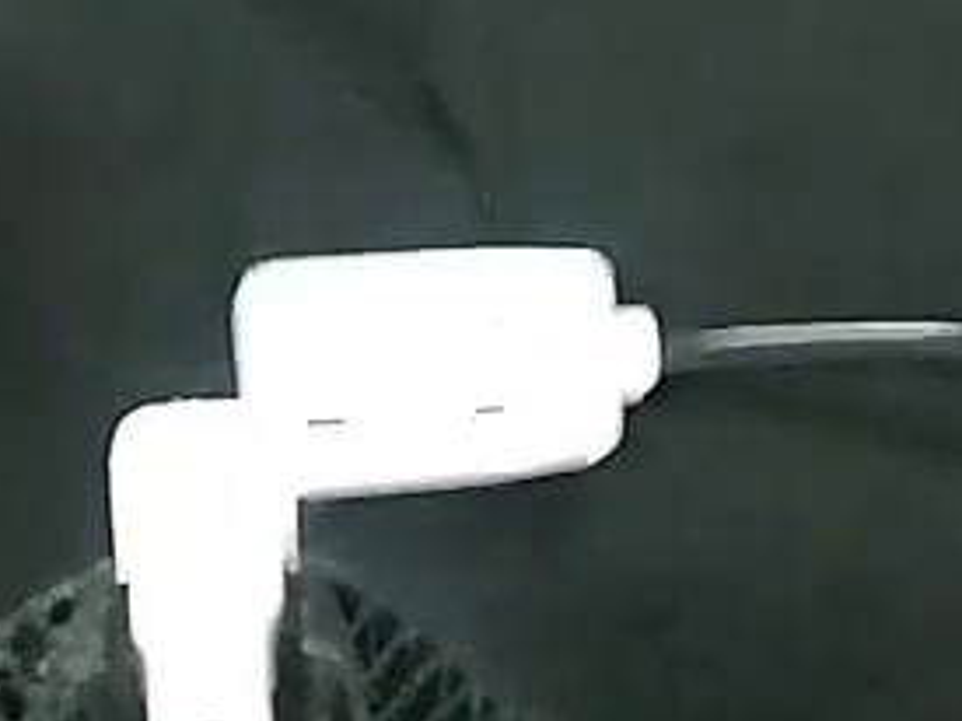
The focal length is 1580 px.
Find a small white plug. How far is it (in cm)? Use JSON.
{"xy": [194, 467], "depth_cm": 12.9}
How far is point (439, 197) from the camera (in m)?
0.229
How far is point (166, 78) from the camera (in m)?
0.225
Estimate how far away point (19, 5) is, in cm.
22.3
